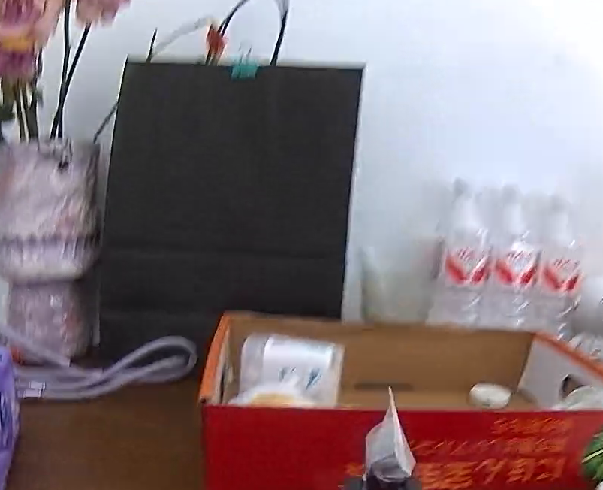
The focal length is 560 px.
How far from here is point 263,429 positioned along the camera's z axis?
30.9cm

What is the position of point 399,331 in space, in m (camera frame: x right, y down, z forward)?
(0.095, 0.084, 0.539)

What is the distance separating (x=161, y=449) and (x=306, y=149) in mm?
308

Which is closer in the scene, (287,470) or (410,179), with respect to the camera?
(287,470)

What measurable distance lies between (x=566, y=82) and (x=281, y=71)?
1.220ft

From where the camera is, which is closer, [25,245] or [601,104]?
[25,245]

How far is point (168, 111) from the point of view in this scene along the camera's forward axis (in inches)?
21.56

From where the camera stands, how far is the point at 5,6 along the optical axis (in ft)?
1.391

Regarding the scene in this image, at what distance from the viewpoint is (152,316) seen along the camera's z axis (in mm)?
556

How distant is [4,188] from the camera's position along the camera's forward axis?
536 mm

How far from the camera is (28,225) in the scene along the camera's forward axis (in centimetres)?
53.5

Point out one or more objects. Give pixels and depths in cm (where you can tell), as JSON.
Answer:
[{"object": "red cardboard box", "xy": [537, 463], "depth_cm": 32.7}, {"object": "small clear packet", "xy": [388, 444]}]

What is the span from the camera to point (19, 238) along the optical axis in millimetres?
535

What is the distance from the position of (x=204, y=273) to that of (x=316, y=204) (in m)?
0.130

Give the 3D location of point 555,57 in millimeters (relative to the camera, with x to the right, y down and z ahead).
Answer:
(314, -256, 647)

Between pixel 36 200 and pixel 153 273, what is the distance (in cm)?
14.9

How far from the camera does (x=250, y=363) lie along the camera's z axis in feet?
1.470

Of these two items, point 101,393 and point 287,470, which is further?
point 101,393
